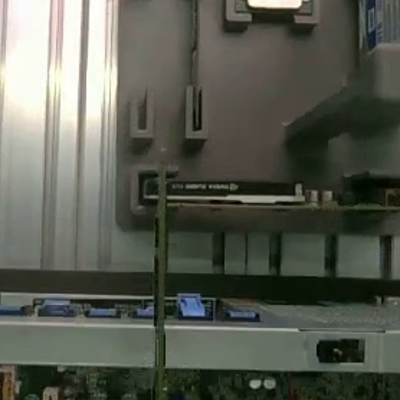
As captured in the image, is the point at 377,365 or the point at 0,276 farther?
the point at 0,276

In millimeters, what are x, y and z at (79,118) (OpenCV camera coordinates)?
(-84, -57, 394)

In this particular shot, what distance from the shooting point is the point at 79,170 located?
390mm

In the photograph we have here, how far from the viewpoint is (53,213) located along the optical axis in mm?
384

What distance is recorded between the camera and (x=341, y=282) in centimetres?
39.5

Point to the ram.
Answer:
[163,313]

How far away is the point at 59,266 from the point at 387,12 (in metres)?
0.268

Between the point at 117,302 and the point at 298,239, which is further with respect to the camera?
the point at 298,239

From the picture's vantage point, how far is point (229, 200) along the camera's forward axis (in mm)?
323

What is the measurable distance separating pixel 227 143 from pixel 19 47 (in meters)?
0.161

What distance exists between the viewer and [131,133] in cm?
36.9

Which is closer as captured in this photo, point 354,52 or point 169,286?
point 169,286

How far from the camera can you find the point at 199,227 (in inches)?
15.63

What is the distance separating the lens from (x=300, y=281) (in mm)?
391

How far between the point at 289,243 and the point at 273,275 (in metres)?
0.025

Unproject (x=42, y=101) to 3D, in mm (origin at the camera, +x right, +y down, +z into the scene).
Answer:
(-110, -69, 391)

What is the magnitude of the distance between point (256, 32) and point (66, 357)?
0.280 metres

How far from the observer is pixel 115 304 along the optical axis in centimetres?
36.8
